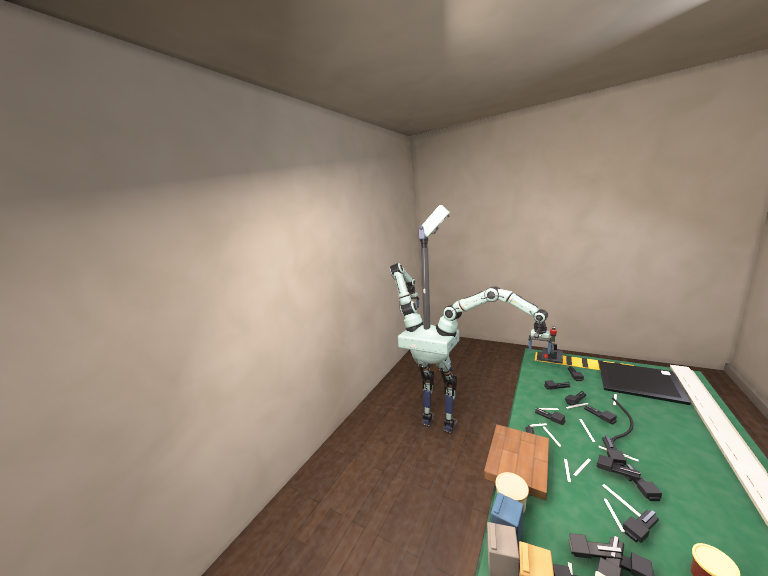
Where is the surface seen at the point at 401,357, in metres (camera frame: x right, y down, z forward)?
(0.217, 0.860, 3.589)

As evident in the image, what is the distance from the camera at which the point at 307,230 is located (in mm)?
2148

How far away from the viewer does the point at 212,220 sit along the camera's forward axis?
1553 millimetres

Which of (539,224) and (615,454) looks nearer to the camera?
(615,454)

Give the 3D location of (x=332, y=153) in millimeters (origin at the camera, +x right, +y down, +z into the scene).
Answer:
(-417, -1089, 2348)

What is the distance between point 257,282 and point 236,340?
1.200 feet

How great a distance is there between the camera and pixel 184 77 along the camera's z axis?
1.410 m

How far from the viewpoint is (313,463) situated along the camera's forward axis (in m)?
2.214

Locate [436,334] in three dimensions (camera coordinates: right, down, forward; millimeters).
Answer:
(375, 332, 2070)

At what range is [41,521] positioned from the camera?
1.068 metres

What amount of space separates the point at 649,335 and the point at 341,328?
10.069 feet

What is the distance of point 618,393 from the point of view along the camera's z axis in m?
1.553

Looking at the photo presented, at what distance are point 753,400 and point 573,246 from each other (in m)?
1.784

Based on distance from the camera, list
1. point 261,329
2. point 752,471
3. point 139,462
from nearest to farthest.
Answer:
point 752,471, point 139,462, point 261,329

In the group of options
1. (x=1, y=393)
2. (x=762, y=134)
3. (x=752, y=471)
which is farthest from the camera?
(x=762, y=134)

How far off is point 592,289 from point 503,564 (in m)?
2.985

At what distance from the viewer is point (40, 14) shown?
101.7 cm

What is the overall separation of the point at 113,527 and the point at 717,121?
4.603 meters

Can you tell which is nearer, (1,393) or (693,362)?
(1,393)

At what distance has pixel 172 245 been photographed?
1.396m

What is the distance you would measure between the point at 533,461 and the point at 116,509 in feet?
5.850

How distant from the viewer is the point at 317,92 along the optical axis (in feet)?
6.391
